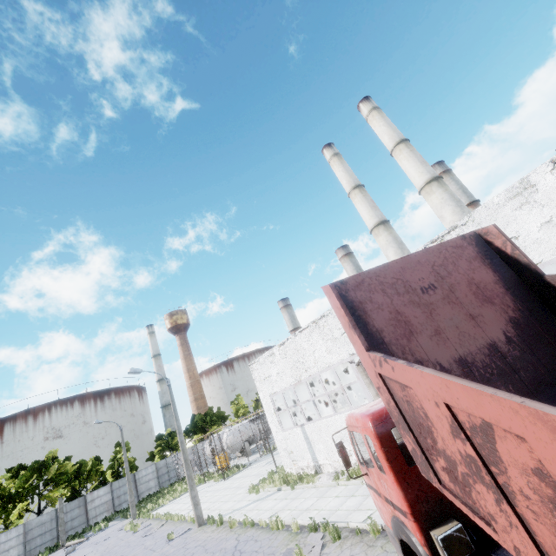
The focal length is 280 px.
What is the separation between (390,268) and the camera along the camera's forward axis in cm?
456

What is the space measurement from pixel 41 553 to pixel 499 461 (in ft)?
152

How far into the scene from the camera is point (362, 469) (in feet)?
20.5

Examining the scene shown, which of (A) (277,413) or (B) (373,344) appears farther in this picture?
(A) (277,413)

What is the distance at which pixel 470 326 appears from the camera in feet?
13.4

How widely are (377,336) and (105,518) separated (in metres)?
48.5

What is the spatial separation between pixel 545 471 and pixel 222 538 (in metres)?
16.9

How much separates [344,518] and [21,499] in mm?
44048

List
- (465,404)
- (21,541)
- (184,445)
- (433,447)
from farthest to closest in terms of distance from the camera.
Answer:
(21,541) → (184,445) → (433,447) → (465,404)

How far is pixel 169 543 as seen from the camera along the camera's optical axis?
633 inches

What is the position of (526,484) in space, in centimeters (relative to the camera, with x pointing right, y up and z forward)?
(167, -139, 187)

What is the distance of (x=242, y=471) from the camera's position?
28.2 m

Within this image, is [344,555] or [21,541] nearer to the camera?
[344,555]

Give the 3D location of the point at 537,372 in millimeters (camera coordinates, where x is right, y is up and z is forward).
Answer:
(3524, -1281, 3777)

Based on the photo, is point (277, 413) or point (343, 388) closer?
point (343, 388)

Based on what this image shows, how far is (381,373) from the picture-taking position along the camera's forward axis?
3.37 m

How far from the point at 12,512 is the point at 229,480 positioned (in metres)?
29.4

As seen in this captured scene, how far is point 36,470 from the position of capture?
33906 mm

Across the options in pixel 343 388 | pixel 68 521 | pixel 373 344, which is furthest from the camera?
pixel 68 521

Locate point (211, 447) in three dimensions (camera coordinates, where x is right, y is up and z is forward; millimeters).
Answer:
(-7859, -20085, 32875)

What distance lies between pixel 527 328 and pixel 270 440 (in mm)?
45572

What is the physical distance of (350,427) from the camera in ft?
20.2

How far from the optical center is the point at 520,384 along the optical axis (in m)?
3.70
